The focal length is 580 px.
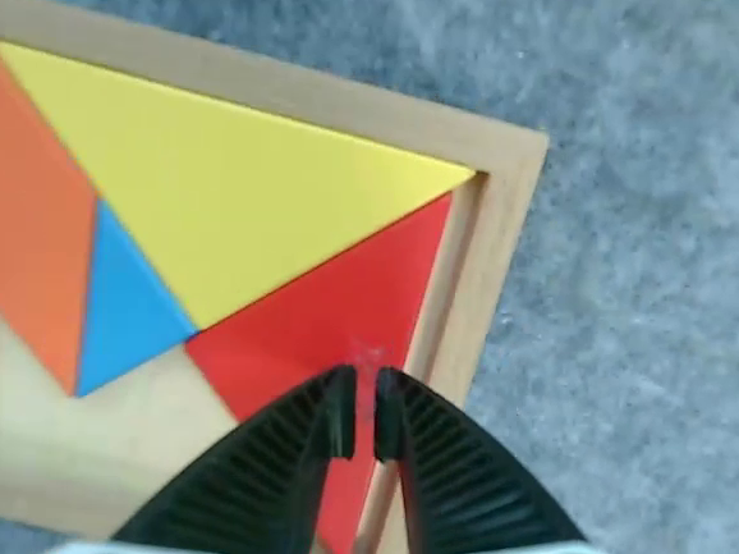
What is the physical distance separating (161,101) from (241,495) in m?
0.087

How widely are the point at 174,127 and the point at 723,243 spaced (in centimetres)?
13.0

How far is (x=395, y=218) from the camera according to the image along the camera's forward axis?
0.135m

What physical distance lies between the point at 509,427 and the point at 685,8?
10.6 centimetres

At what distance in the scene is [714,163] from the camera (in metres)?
0.133

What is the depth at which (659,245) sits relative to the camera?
0.139m

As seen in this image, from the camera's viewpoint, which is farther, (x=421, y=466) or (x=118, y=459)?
(x=118, y=459)

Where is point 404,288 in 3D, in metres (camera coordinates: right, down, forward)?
(0.008, 0.003, 0.140)

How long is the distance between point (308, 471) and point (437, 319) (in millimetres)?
55

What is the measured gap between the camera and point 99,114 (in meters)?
0.130

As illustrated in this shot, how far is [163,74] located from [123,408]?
0.085 m

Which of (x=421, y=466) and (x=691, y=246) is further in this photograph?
(x=691, y=246)

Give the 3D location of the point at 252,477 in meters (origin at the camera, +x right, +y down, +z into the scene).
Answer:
(-0.018, 0.032, 0.092)

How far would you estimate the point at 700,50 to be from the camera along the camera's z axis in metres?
0.127

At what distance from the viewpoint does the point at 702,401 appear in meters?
0.149

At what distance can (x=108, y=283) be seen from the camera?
0.140m

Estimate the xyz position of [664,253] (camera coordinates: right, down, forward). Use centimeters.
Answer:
(7.0, -0.6, 13.9)

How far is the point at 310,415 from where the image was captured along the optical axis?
0.109m

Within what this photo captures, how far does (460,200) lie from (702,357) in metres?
0.073

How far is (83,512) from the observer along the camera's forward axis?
160mm

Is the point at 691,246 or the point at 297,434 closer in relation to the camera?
the point at 297,434
